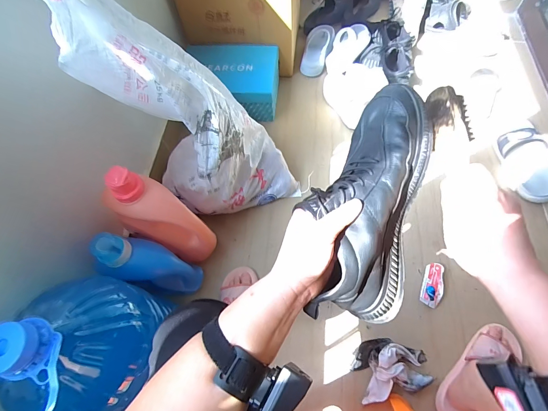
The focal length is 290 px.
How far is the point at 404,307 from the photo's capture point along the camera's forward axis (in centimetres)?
76.9

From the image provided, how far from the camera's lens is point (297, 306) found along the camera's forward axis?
0.984 ft

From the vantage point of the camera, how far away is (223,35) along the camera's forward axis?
108.1cm

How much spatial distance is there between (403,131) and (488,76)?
1.126 meters

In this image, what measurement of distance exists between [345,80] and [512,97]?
61.3 cm

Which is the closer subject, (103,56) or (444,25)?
(103,56)

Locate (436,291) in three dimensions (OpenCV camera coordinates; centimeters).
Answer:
(43.2, 22.9, 78.2)

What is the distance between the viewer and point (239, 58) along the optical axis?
1.085 metres

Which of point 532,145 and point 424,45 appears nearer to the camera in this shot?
point 532,145

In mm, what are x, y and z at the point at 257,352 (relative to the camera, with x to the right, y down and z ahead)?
(-15, 136, 273)

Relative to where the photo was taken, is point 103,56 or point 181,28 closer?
point 103,56

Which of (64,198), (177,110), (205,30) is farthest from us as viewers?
(205,30)

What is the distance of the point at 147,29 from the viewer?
63.8cm

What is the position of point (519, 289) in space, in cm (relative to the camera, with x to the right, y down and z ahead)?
(20.6, 7.0, 24.6)

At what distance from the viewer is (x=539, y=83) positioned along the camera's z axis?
108.5 centimetres

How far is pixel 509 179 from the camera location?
37.03 inches

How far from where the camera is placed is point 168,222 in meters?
0.675

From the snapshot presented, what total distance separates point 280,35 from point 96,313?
1.028m

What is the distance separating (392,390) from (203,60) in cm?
116.9

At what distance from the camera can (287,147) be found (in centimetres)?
103.5

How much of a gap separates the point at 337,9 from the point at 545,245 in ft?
3.984

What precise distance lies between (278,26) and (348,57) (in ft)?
1.063

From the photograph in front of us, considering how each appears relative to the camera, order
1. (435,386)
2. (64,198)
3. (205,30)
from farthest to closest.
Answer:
(205,30) > (435,386) > (64,198)
